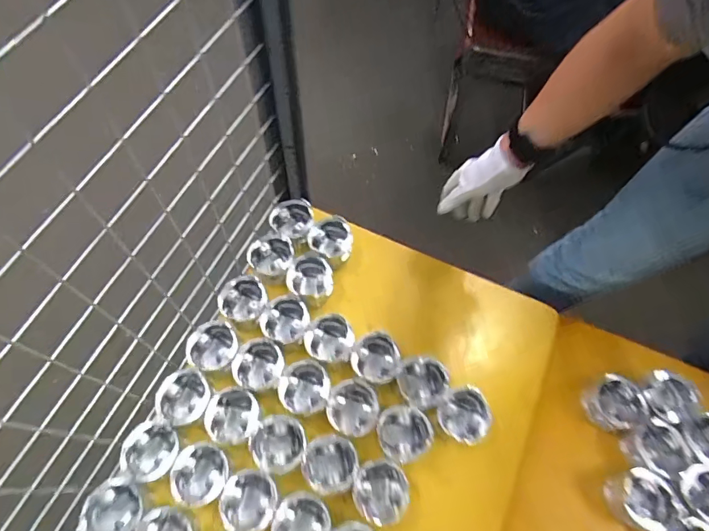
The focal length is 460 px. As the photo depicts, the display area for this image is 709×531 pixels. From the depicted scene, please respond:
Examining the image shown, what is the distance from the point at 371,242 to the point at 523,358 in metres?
0.31

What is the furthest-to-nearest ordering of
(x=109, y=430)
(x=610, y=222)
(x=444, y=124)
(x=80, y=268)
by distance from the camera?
(x=444, y=124) > (x=610, y=222) > (x=109, y=430) > (x=80, y=268)

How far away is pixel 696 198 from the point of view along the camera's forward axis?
568 millimetres

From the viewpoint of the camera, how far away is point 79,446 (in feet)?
1.71

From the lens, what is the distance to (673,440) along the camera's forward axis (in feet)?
2.06

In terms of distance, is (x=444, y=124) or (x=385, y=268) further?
(x=444, y=124)

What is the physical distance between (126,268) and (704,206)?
68.1cm

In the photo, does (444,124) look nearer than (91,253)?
No

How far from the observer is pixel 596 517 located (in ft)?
2.07

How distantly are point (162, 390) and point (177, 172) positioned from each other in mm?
311

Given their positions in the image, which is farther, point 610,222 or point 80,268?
point 610,222

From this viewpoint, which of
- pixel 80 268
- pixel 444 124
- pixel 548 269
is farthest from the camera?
pixel 444 124

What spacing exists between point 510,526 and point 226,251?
0.56 m

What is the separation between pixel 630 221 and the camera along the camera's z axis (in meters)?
0.62

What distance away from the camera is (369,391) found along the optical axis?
63.5 cm

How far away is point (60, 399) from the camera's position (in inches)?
17.82

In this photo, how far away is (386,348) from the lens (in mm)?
684

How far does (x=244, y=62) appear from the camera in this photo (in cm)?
51.8

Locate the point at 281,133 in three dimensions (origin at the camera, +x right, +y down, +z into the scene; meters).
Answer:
(-0.106, -0.191, 0.662)

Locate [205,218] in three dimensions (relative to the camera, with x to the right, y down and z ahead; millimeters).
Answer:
(-188, -59, 576)

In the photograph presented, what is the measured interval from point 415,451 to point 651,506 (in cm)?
32.4

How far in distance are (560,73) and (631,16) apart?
89 mm

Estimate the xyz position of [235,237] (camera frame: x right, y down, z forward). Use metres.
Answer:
(-0.177, -0.041, 0.678)
